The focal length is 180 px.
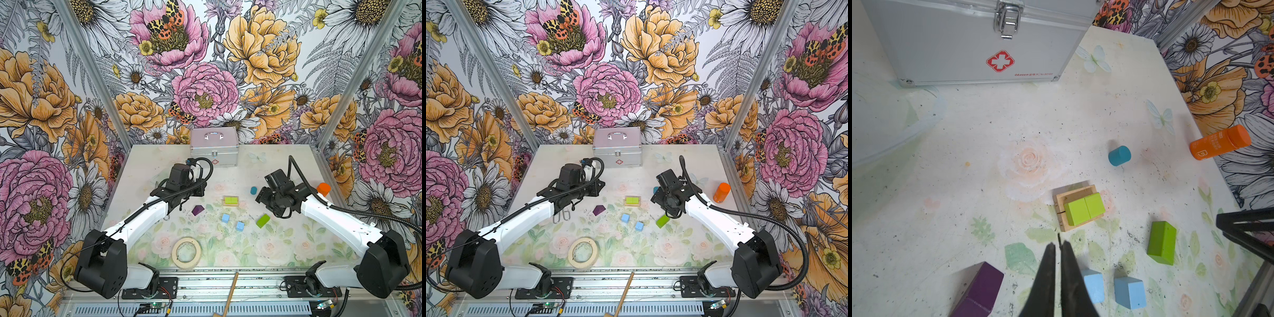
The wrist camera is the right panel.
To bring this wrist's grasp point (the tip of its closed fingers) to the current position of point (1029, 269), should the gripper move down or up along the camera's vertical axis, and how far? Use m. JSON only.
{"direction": "down", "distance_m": 0.087}

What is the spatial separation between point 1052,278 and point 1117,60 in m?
0.533

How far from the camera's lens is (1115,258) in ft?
0.973

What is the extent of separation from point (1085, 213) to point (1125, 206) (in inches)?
4.50

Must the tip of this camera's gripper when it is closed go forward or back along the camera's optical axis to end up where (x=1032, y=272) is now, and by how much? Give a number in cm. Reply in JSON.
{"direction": "forward", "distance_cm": 14.1}

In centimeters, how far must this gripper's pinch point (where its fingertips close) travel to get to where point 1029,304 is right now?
3.6

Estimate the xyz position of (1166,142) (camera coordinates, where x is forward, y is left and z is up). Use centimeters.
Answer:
(46.4, -26.8, 3.9)

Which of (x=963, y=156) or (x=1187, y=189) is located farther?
(x=1187, y=189)

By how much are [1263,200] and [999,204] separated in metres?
0.751

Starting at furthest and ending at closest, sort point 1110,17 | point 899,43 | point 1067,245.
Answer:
point 1110,17
point 899,43
point 1067,245

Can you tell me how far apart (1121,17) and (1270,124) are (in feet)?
1.660

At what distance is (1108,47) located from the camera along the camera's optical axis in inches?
19.14

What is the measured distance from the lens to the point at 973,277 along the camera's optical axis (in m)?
0.207

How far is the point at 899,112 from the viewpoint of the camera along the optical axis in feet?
0.728

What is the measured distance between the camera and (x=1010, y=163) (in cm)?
26.6

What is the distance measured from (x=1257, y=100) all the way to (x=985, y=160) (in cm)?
73.4

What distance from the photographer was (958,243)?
0.210 metres

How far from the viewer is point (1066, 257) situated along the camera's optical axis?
0.081 meters

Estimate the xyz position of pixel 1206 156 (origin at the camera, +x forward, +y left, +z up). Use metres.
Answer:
(0.478, -0.379, 0.006)

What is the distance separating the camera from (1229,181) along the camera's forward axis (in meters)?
0.600

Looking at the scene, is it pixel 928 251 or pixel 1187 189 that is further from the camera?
pixel 1187 189

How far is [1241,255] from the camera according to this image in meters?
0.455

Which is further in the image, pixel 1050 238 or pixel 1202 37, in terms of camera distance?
pixel 1202 37

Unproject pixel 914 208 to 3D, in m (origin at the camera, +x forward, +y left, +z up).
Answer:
(0.202, 0.170, -0.053)

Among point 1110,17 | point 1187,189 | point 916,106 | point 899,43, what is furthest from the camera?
point 1110,17

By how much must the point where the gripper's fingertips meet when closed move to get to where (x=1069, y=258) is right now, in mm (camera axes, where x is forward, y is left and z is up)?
(-15, -5, 6)

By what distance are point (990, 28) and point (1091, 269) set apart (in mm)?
330
